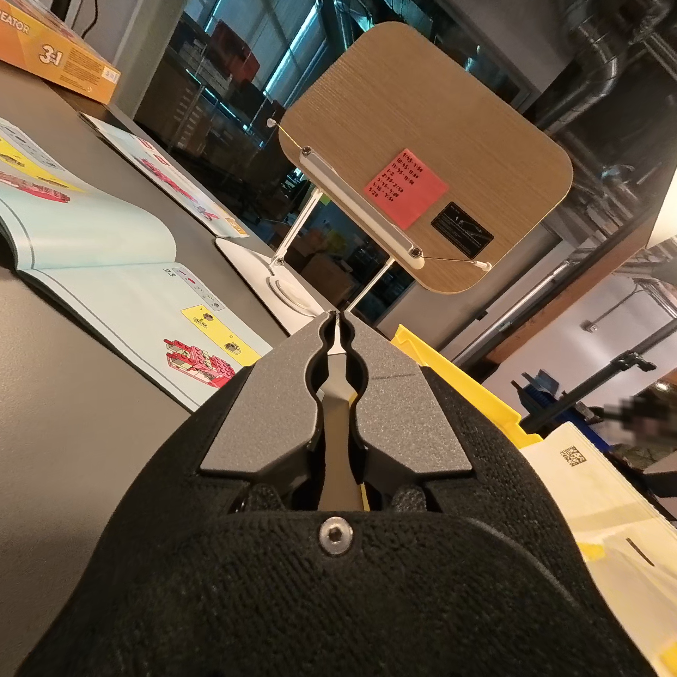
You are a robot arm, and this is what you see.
(1) Find the depth of the spot at 435,116.
Solution: ~0.36m
(2) camera to the spot at 154,25 distance pls
Solution: ~2.46m
(3) Need depth of the spot at 635,546 from the camera.
Solution: ~0.17m
